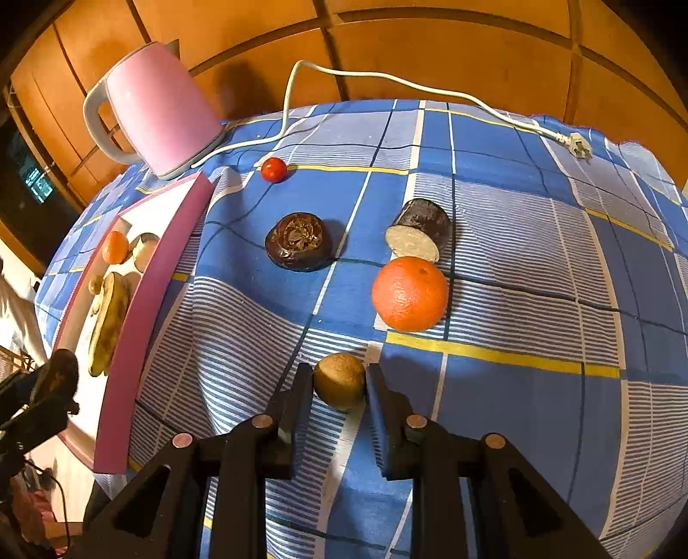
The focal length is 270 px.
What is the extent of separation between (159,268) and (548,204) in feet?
1.093

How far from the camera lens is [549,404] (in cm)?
9.9

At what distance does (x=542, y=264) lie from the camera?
0.141 m

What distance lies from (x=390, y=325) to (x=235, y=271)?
4.07 inches

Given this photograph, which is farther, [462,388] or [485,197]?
[485,197]

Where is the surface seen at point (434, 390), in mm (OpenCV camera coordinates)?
(48, 44, 120)

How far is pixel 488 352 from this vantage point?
0.123 metres

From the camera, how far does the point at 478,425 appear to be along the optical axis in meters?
0.105

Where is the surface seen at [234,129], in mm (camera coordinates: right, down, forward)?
(-180, -296, 361)

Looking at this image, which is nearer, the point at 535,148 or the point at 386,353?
the point at 386,353

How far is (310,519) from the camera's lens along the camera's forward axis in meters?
0.084

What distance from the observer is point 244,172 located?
10.38 inches

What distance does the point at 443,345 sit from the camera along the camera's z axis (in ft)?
0.431

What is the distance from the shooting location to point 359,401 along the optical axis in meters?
0.116

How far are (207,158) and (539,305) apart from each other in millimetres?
419

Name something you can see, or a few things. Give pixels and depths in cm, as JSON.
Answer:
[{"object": "dark wrinkly fruit", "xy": [299, 241], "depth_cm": 16.3}, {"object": "big orange", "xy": [409, 293], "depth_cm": 11.7}, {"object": "small tan round fruit", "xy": [339, 380], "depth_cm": 11.2}, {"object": "blue checked cloth", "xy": [516, 266], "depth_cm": 14.6}, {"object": "red tomato", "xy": [274, 169], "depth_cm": 22.6}]

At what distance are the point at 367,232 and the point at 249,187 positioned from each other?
145 millimetres

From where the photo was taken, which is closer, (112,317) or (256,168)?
(112,317)
